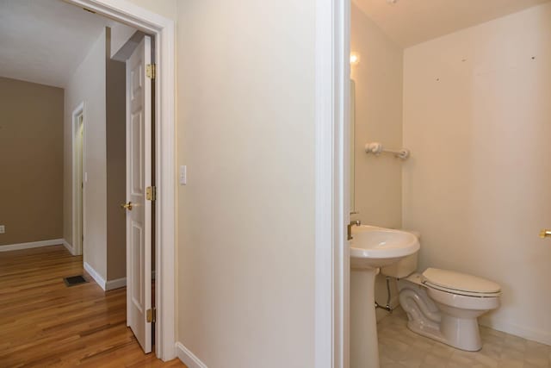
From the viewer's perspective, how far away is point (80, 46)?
3082 millimetres

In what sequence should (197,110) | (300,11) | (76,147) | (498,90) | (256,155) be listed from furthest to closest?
(76,147), (498,90), (197,110), (256,155), (300,11)

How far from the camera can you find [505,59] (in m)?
2.08

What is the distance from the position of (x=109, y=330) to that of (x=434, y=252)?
8.82ft

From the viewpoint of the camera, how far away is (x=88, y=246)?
330cm

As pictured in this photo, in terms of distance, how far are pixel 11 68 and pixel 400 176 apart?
5.06m

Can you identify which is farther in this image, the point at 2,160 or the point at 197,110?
the point at 2,160

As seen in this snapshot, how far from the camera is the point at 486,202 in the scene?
7.18ft

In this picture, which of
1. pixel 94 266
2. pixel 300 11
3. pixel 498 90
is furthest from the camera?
pixel 94 266

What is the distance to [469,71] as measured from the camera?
2230 mm

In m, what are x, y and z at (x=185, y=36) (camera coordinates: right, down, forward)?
(-0.52, -0.86, 1.63)

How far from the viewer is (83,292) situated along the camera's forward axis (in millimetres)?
2732

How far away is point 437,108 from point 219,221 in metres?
2.12

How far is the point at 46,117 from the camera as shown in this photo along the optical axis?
4453 millimetres

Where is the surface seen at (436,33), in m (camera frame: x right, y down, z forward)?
(1.33, -1.24, 2.30)

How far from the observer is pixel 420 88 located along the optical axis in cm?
248

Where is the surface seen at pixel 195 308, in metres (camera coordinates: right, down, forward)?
(-0.46, 0.71, 1.60)

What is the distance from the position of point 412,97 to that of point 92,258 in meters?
3.75

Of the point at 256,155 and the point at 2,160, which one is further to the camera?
the point at 2,160

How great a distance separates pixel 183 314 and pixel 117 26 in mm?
2273

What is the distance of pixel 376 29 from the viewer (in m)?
2.18

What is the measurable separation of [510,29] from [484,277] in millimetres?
1879

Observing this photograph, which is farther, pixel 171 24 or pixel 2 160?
pixel 2 160
